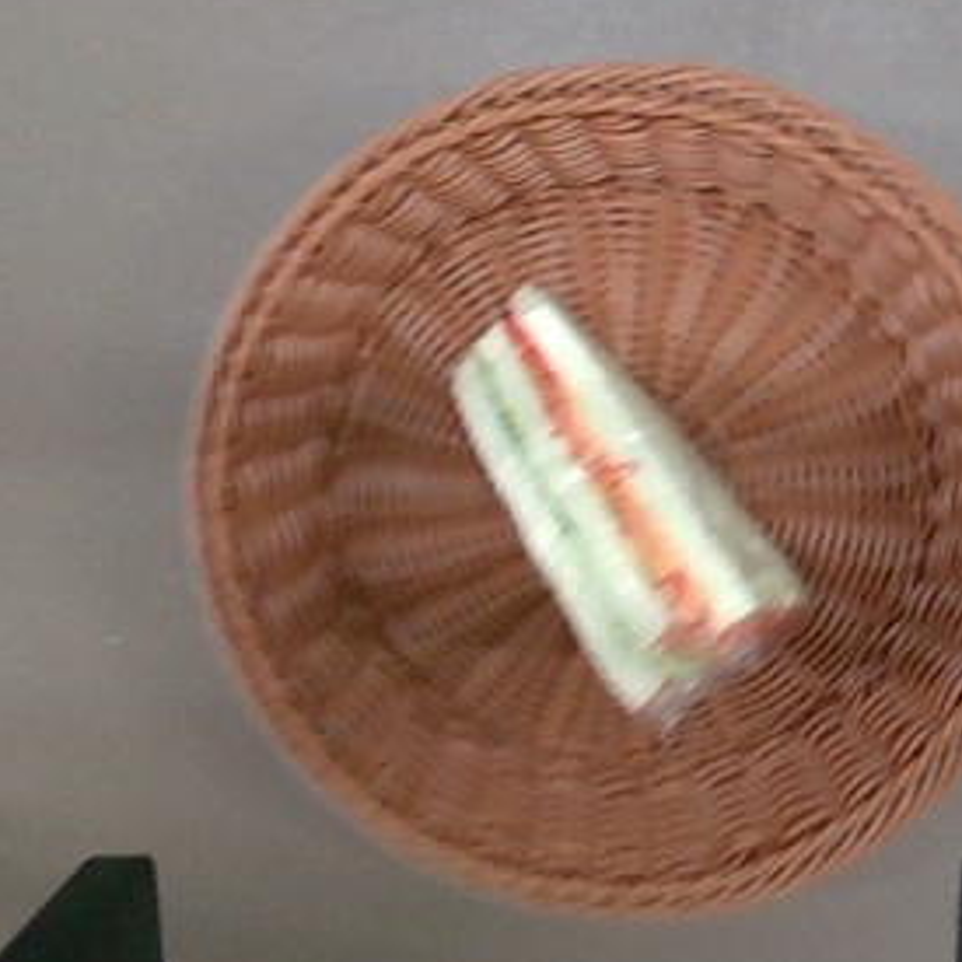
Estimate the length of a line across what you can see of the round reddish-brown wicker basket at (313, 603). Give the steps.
Actual span: about 28.7 cm
Edge pixels: (627, 68), (627, 911)
Span in the image = 911 - 68 = 843 px
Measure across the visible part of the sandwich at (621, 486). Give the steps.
Actual span: about 6.0 cm
Edge pixels: (532, 560), (681, 438)
Span in the image = sqrt((681 - 532)^2 + (560 - 438)^2) = 193 px
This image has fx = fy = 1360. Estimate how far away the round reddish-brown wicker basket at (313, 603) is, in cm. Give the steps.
Depth = focal length * actual span / span in the image = 1360 * 28.7 / 843 = 46.3 cm
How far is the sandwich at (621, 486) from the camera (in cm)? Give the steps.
Depth = focal length * actual span / span in the image = 1360 * 6.0 / 193 = 42.3 cm
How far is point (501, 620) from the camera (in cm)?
50.3
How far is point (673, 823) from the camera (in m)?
0.50
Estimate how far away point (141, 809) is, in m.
0.54
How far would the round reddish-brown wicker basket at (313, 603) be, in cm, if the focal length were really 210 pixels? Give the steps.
Depth = focal length * actual span / span in the image = 210 * 28.7 / 843 = 7.1 cm
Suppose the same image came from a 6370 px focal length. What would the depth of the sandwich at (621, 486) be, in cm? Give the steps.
Depth = focal length * actual span / span in the image = 6370 * 6.0 / 193 = 198.0 cm
